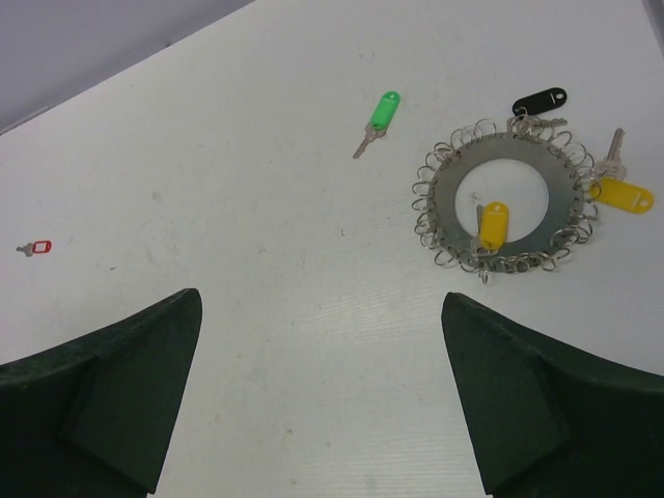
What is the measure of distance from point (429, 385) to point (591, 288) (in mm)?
167

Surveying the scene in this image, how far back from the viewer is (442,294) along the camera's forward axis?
40.0 cm

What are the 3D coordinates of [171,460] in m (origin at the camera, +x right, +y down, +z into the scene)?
(-0.195, 0.262, 0.498)

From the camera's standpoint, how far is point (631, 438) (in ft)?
0.189

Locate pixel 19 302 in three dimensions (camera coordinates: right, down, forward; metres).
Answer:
(-0.539, 0.095, 0.701)

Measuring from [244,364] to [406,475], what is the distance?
213 millimetres

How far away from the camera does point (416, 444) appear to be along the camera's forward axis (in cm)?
38.2

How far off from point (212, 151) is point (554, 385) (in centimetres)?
56.3

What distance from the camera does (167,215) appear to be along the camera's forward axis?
58.6 cm

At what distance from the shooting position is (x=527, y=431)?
86 mm

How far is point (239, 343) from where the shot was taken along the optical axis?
1.609 ft

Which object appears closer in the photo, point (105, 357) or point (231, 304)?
point (105, 357)

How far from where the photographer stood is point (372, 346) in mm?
420

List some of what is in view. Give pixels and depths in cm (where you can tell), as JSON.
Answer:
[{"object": "keyring", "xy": [446, 197]}, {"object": "green key", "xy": [385, 111], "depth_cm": 46.3}, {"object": "black key", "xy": [542, 103], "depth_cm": 39.5}, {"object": "yellow key", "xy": [493, 225], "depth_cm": 38.9}]

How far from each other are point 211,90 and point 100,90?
27.2cm

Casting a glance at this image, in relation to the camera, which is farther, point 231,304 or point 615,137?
point 231,304

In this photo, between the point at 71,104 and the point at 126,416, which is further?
the point at 71,104

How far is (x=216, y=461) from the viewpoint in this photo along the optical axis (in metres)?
0.471
